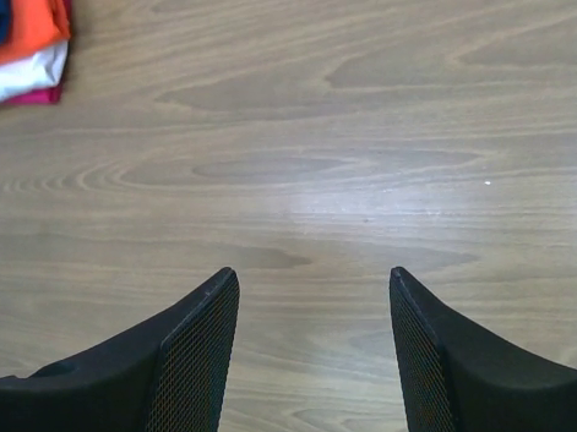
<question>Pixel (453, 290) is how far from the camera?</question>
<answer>13.4 inches</answer>
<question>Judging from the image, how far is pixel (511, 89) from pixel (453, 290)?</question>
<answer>5.8 inches</answer>
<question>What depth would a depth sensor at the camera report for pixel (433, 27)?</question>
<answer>13.8 inches</answer>
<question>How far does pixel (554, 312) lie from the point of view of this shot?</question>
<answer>12.1 inches</answer>
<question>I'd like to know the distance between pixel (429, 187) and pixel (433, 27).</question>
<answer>4.8 inches</answer>
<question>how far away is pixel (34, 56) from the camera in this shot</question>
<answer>20.8 inches</answer>
